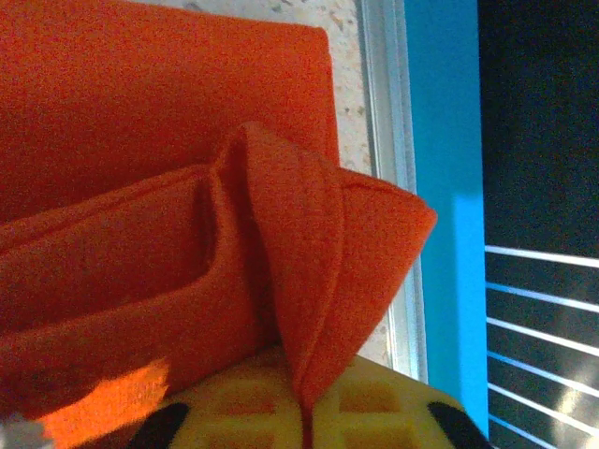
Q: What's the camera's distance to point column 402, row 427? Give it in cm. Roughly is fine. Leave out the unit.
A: 6
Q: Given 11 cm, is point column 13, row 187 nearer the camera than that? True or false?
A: True.
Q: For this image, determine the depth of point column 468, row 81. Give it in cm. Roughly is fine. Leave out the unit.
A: 15
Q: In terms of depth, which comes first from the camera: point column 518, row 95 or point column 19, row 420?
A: point column 19, row 420
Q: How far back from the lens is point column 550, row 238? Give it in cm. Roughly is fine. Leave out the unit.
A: 15
